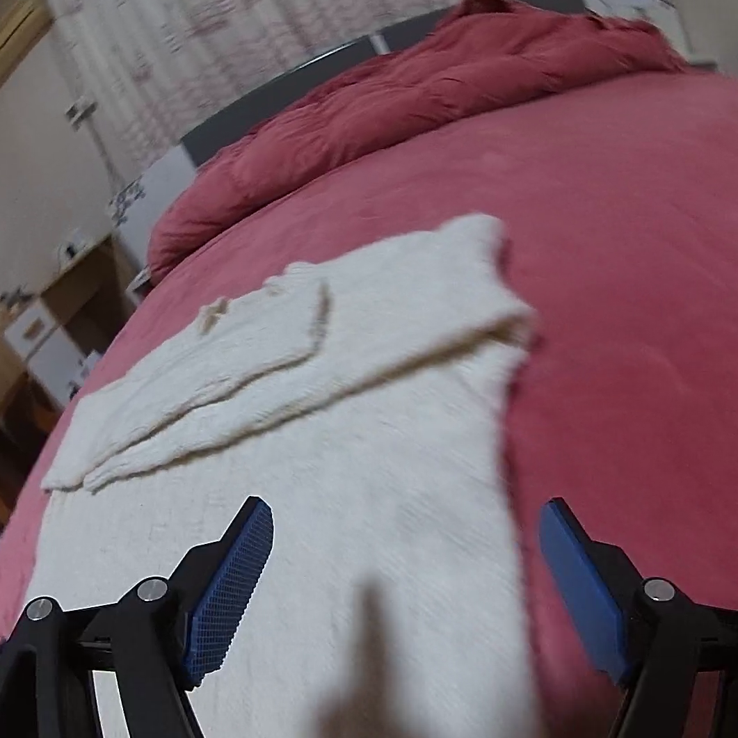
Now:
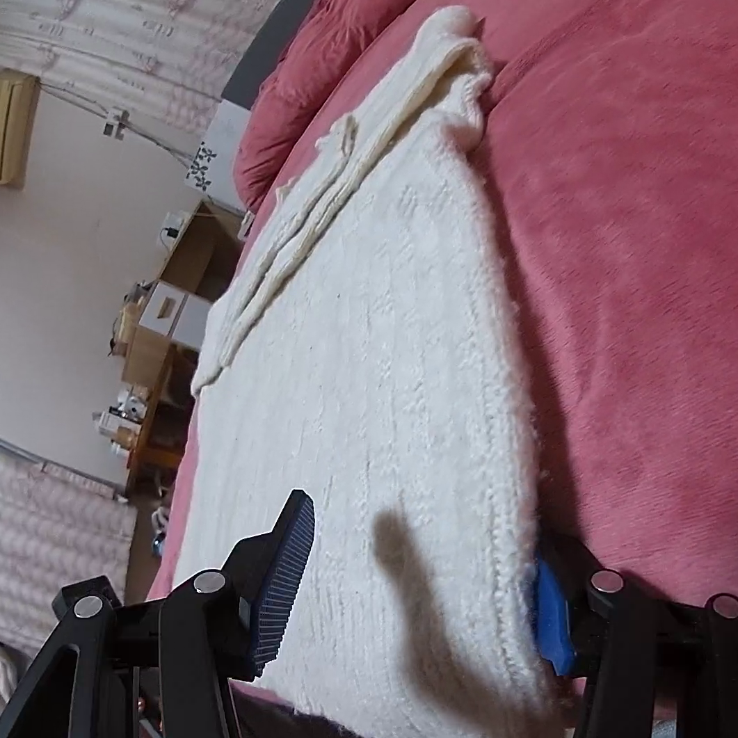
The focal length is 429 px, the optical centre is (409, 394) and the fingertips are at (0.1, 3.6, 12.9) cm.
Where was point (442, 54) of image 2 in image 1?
[490, 307]
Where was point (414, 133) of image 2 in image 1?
[426, 388]
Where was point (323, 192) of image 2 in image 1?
[269, 371]
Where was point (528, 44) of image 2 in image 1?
[576, 331]
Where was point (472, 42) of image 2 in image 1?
[526, 309]
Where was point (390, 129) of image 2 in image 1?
[393, 365]
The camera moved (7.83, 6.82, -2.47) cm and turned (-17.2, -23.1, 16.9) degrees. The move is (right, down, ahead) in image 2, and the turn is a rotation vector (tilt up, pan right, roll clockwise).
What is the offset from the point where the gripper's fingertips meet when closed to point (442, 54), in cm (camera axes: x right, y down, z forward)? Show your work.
Match in image 1: (490, 307)
Lens distortion: noticeable, but triangulation still works here
With the camera's turn undone = (490, 307) rotated by (17.2, 23.1, -16.9) degrees = (657, 70)
Parallax in x = 657 − 442 = 215 px
Pixels from centre = 657 − 409 = 248 px
Depth = (focal length × move right − pixels from centre × move ahead) ÷ parallax = (429 × 7.83 − 248 × (-2.47)) ÷ 215 = (3359.07 − (-612.56)) ÷ 215 = 3971.63 ÷ 215 = 18.5 cm
Right of the camera ≈ 1.9 cm
Down from the camera ≈ -19.1 cm
From the fingertips = (right, down, depth) − fingertips = (1.9, -19.1, 18.5) − (0.1, 3.6, 12.9) = (1.8, -22.7, 5.6) cm
If I closed now, would that point be between the fingertips? no
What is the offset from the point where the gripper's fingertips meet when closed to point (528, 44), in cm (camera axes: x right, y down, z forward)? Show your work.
Match in image 1: (576, 331)
Lens distortion: too large to triangulate
Depth by eye ≈ 17.7 cm
Right of the camera ≈ 6.8 cm
Down from the camera ≈ -20.0 cm
From the fingertips = (right, down, depth) − fingertips = (6.8, -20.0, 17.7) − (0.1, 3.6, 12.9) = (6.7, -23.6, 4.8) cm
If I closed now, would that point be between the fingertips? no
